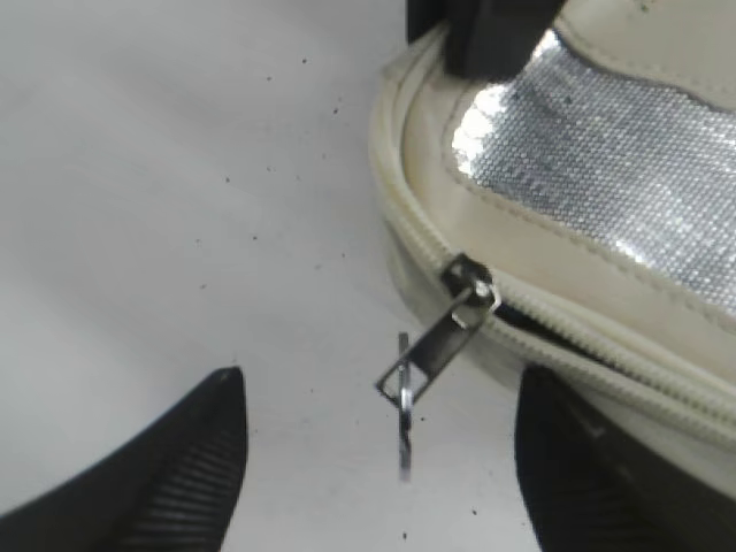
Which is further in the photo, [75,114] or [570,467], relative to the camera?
[75,114]

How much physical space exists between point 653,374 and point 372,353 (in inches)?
5.88

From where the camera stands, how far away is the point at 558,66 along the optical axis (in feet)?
0.39

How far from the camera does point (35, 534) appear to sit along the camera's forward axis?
6.3cm

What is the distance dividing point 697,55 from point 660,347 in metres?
0.06

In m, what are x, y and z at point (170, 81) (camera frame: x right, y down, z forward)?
(-0.096, -0.086, 0.278)

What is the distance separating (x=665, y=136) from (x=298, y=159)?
17.6 centimetres

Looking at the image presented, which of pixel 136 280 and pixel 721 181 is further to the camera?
pixel 136 280

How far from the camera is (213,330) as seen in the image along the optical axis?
0.810ft

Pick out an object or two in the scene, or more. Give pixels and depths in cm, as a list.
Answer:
- zipper (472,282): 10.5 cm

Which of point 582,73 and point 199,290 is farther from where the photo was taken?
point 199,290

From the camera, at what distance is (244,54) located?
0.28m

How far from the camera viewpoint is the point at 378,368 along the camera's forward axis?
240 mm

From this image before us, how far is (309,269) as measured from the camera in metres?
0.25

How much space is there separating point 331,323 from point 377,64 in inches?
5.00

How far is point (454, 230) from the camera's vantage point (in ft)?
0.36

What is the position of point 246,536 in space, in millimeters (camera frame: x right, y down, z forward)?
(-48, 111, 227)

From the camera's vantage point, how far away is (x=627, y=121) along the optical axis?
0.12 metres
